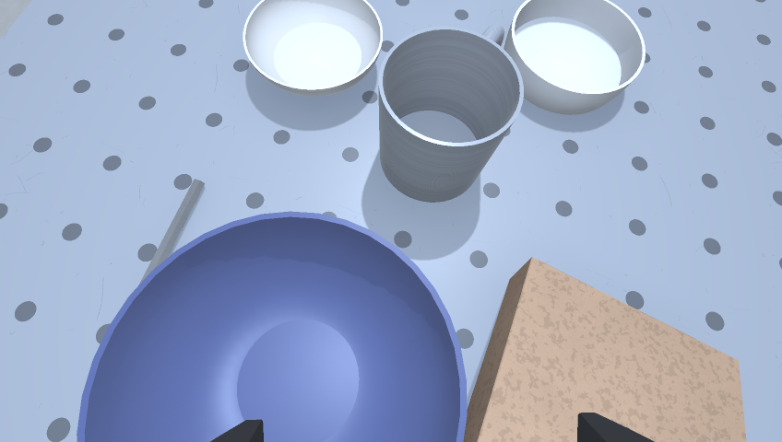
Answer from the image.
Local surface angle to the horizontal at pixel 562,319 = 16°
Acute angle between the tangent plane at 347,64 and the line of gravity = 90°
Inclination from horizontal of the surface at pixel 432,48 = 89°
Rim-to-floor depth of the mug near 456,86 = 69 mm
